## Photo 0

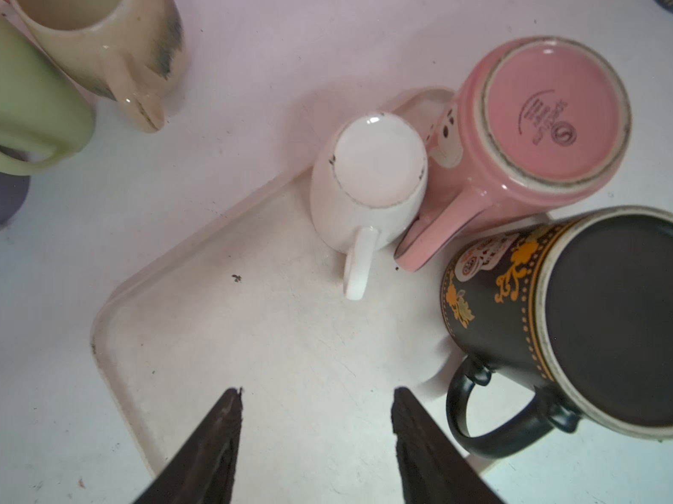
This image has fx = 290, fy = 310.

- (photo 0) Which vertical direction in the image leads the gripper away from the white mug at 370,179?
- Down.
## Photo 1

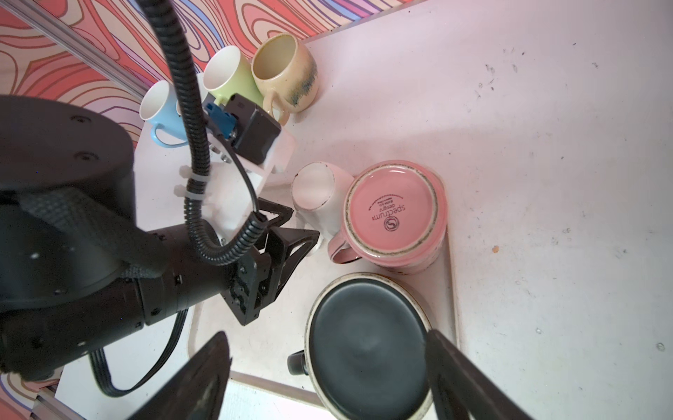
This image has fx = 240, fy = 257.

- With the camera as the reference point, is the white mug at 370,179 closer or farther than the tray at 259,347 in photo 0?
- Closer.
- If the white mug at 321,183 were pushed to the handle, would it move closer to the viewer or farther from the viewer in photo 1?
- Farther.
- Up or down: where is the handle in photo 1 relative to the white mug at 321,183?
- Up.
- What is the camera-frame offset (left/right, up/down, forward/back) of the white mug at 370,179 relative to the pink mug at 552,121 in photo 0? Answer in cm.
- Left 9.1cm / down 2.6cm / forward 0.9cm.
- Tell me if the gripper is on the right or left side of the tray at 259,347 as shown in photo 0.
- Right.
